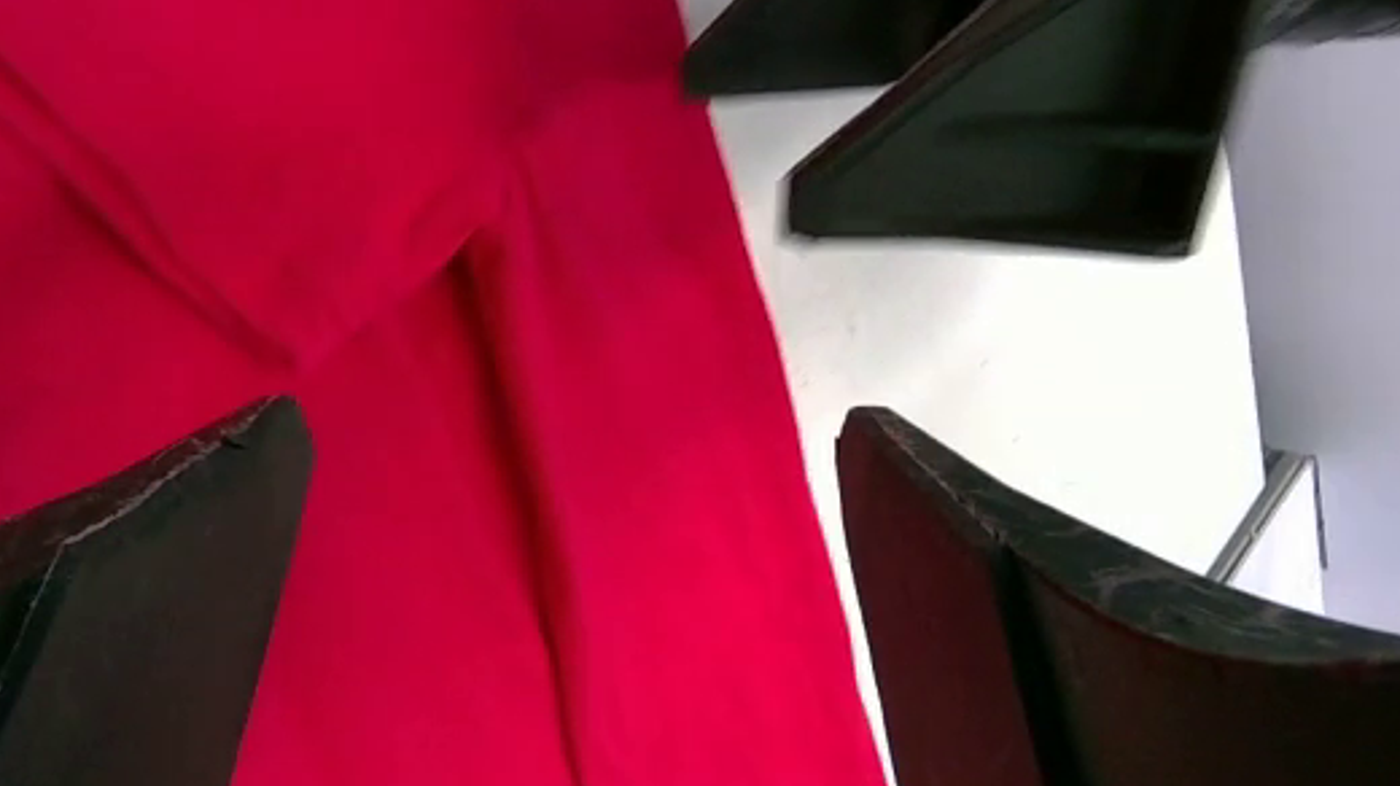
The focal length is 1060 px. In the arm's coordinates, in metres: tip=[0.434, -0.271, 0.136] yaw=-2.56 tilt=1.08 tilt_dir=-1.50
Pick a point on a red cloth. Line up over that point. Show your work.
Red cloth: at (222, 22)
Going straight down, the gripper lands at: (253, 383)
Gap right in the image ≈ -0.010 m
Gap up in the image ≈ 0.076 m
Image right, in the arm's axes = (cos(yaw), sin(yaw)) = (cos(-2.56), sin(-2.56)) = (-0.836, -0.549)
Image up, in the arm's axes = (-sin(yaw), cos(yaw)) = (0.549, -0.836)
Move = gap right × image right + gap up × image up = -0.010 × (-0.836, -0.549) + 0.076 × (0.549, -0.836) = (0.050, -0.058) m
Goal = tip + move = (0.434, -0.271) + (0.050, -0.058) = (0.484, -0.329) m
Length of the move = √(0.050² + (-0.058)²) = 0.077 m
Lined up to begin with (within 0.02 m)? 0.077 ≥ 0.02, so no
